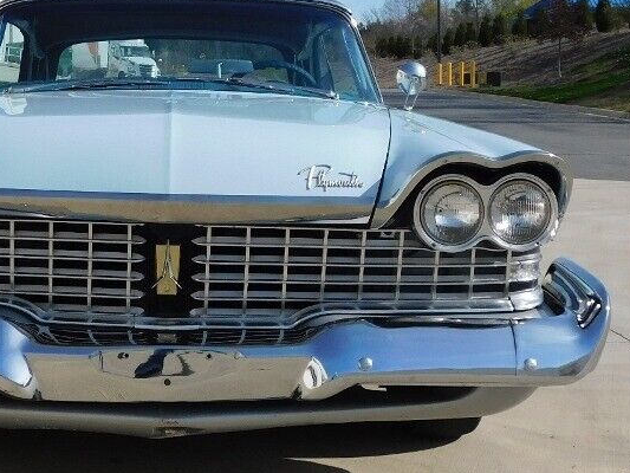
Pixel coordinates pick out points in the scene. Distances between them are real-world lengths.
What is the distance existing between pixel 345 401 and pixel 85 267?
0.67 metres

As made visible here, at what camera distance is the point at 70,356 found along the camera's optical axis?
246 cm

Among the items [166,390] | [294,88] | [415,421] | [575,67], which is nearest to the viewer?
[166,390]

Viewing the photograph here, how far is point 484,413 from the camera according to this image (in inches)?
113

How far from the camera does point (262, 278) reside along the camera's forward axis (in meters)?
2.69

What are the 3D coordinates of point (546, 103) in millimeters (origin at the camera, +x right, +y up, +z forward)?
(6391, 3725, 32000)

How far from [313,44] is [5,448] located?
1.86 metres

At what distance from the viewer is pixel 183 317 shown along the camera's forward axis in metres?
2.66

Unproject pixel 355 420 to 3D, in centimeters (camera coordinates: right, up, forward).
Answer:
(9, -41, 267)

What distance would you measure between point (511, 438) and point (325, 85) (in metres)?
1.36

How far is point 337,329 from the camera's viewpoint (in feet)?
8.60

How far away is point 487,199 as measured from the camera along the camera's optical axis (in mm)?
2759

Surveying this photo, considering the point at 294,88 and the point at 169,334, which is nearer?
the point at 169,334

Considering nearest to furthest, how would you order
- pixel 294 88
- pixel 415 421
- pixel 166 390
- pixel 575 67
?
pixel 166 390
pixel 415 421
pixel 294 88
pixel 575 67

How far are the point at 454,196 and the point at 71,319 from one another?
37.4 inches

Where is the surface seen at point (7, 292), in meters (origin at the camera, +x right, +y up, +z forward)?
(-0.72, -0.13, 2.63)

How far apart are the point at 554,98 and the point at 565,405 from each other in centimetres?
2995

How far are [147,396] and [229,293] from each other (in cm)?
34

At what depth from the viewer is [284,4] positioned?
430 cm

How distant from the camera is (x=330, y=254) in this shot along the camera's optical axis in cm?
272

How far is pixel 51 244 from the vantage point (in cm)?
261

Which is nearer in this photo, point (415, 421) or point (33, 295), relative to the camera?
point (33, 295)
